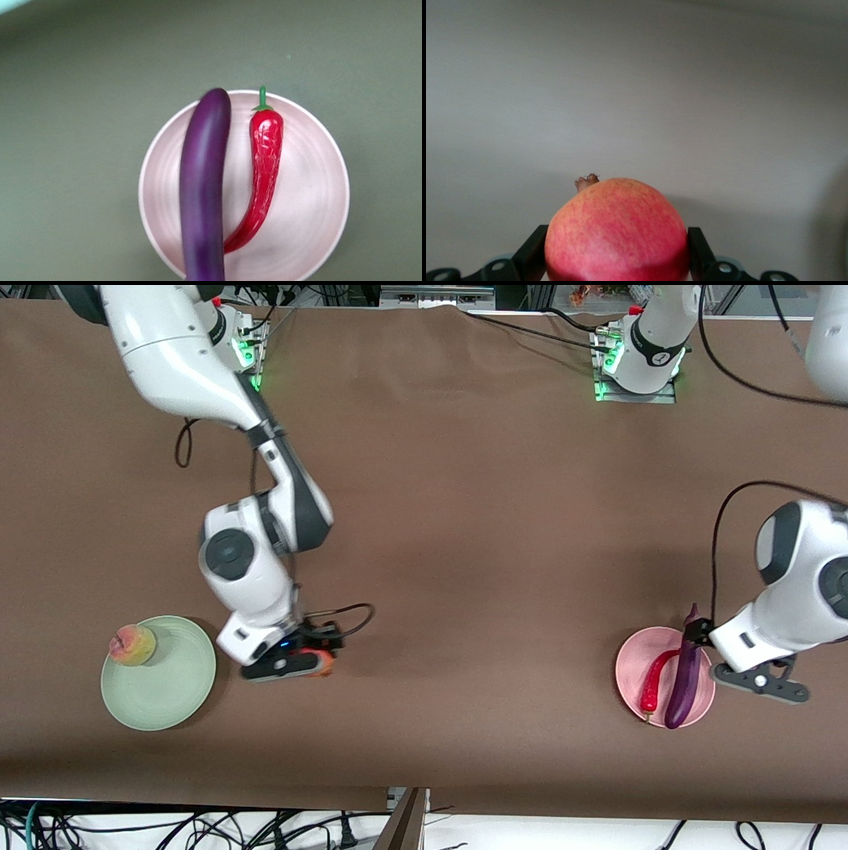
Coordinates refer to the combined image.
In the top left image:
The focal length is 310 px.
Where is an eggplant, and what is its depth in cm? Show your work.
Location: (203, 194)
Edges: (181, 227), (223, 228)
Apparent size = √((223 - 181)² + (228 - 227)²) = 42 px
True size ≈ 3.6 cm
Depth = focal length · true size / apparent size = 310 · 3.6 / 42 = 26.6 cm
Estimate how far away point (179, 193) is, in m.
0.266
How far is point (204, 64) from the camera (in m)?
0.308
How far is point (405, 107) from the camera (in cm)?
28.9
